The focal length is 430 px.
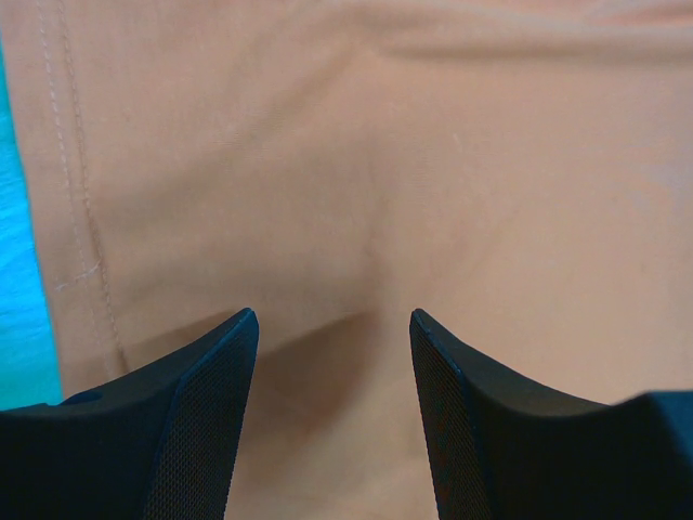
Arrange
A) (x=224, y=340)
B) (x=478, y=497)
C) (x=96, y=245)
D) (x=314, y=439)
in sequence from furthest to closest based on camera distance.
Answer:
(x=314, y=439), (x=96, y=245), (x=224, y=340), (x=478, y=497)

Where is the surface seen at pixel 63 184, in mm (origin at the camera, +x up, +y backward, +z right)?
(26, -134, -92)

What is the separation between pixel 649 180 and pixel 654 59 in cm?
5.9

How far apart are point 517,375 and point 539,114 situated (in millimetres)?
142

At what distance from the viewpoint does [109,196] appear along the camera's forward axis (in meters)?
0.138

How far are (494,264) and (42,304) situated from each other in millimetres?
171

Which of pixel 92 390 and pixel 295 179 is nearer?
pixel 92 390

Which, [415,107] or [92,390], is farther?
[415,107]

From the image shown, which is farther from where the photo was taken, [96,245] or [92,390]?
[96,245]

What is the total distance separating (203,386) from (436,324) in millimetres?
70

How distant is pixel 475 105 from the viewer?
6.98 inches

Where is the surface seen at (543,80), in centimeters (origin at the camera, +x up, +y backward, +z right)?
(8.2, -18.7, 8.6)

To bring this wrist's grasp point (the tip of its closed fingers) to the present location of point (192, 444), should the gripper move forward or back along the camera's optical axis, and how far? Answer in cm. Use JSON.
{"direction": "back", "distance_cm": 6.0}

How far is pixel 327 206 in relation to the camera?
161 mm

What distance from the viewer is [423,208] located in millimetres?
174

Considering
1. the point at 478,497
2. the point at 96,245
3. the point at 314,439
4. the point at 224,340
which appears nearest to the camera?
the point at 478,497

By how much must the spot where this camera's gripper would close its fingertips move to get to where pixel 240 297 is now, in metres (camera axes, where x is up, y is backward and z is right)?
(0.007, -0.005, -0.033)

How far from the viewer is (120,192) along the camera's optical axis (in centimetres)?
13.9

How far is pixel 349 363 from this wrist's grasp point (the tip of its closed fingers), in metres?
0.029

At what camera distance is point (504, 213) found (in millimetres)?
186

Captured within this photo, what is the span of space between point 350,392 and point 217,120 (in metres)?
0.114

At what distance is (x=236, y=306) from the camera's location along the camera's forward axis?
0.504 ft

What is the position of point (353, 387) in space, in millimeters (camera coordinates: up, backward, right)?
(-49, -170, 2)

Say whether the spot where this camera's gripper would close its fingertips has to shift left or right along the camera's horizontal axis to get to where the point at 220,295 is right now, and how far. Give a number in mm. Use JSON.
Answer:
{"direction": "left", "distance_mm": 40}

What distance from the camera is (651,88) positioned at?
0.681ft

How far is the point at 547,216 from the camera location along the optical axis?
193 millimetres

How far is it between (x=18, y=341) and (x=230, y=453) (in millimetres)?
80
